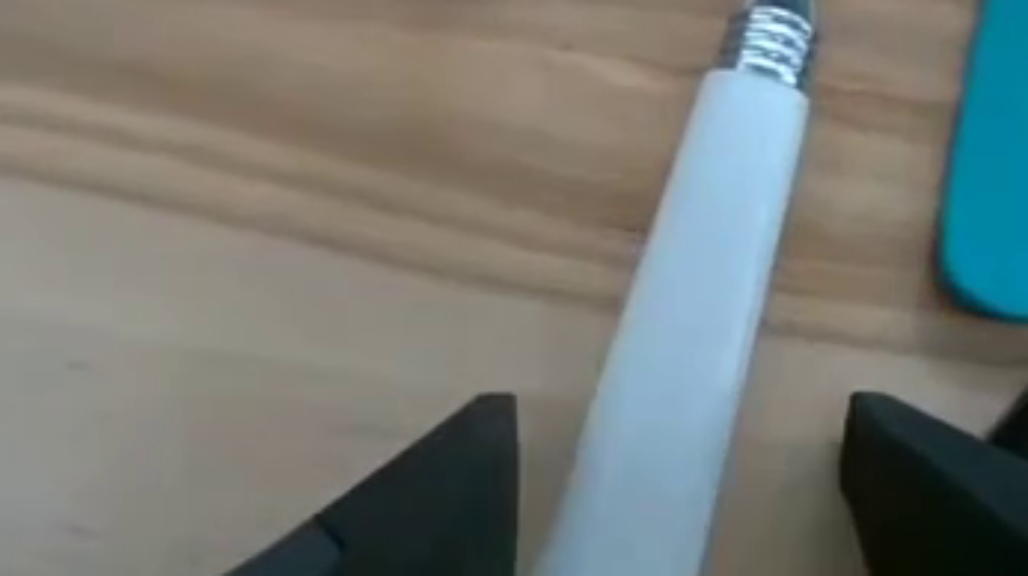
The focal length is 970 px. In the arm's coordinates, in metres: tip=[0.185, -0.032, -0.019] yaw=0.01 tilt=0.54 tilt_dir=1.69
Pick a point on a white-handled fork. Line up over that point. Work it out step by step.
White-handled fork: pixel (684, 336)
Spot straight below the gripper: (700, 425)
Gap right in the picture ≈ -0.002 m
Gap up in the picture ≈ 0.010 m
Picture right, in the arm's axes = (cos(yaw), sin(yaw)) = (cos(0.01), sin(0.01)) = (1.000, 0.010)
Picture up, in the arm's axes = (-sin(yaw), cos(yaw)) = (-0.010, 1.000)
Move = gap right · picture right + gap up · picture up = -0.002 · (1.000, 0.010) + 0.010 · (-0.010, 1.000) = (-0.002, 0.010) m
Target = tip + move = (0.185, -0.032) + (-0.002, 0.010) = (0.183, -0.022) m
Length of the move = √((-0.002)² + 0.010²) = 0.010 m
Lined up before moving (within 0.02 m)? 0.010 < 0.02, so yes
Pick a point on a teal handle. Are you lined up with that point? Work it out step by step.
Teal handle: pixel (1020, 57)
Spot straight below the gripper: (700, 425)
Gap right in the picture ≈ 0.039 m
Gap up in the picture ≈ 0.045 m
Picture right, in the arm's axes = (cos(yaw), sin(yaw)) = (cos(0.01), sin(0.01)) = (1.000, 0.010)
Picture up, in the arm's axes = (-sin(yaw), cos(yaw)) = (-0.010, 1.000)
Move = gap right · picture right + gap up · picture up = 0.039 · (1.000, 0.010) + 0.045 · (-0.010, 1.000) = (0.039, 0.045) m
Target = tip + move = (0.185, -0.032) + (0.039, 0.045) = (0.224, 0.013) m
Length of the move = √(0.039² + 0.045²) = 0.060 m
Lined up (within 0.02 m)? 0.060 ≥ 0.02, so no
